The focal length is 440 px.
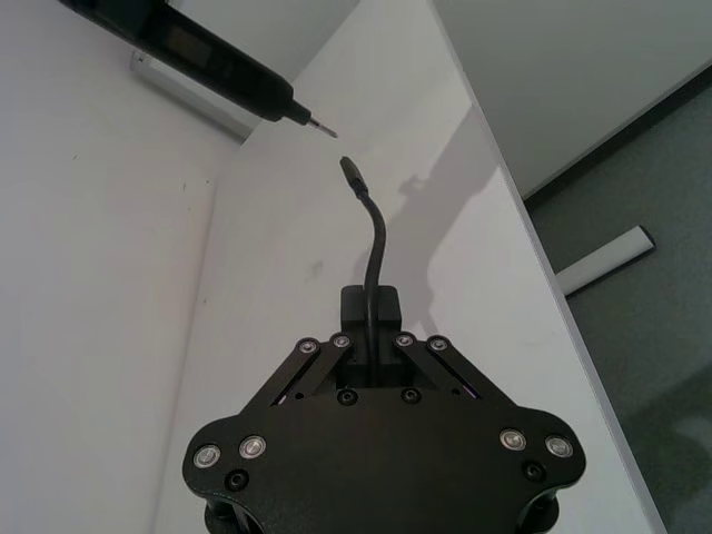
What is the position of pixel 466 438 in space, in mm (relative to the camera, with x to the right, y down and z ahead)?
(28, 43, 111)

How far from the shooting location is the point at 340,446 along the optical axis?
0.11 metres

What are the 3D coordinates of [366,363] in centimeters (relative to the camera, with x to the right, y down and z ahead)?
(0.4, 3.3, 15.5)

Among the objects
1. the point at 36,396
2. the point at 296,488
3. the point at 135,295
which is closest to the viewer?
the point at 296,488

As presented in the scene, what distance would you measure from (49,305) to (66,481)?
0.24 metres

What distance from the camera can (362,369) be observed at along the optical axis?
154 mm

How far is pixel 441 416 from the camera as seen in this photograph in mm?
117

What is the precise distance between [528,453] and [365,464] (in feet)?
0.13

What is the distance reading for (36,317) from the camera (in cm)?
58.2

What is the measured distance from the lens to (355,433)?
112 millimetres

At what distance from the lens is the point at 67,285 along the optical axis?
0.65 meters

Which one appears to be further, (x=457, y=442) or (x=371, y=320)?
(x=371, y=320)

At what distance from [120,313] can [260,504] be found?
0.69 m

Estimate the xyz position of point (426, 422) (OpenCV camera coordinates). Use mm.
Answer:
(19, 40, 115)

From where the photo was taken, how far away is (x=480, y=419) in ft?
0.38

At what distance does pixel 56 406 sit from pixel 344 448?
1.885 feet

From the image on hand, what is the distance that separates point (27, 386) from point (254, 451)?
56.6 centimetres

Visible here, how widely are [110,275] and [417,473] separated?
744 mm

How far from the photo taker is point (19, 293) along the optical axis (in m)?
0.58

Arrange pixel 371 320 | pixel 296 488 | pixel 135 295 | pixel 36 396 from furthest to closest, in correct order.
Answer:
pixel 135 295 > pixel 36 396 > pixel 371 320 > pixel 296 488

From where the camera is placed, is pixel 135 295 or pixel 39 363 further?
pixel 135 295

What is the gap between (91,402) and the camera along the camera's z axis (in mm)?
571

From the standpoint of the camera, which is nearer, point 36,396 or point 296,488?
point 296,488
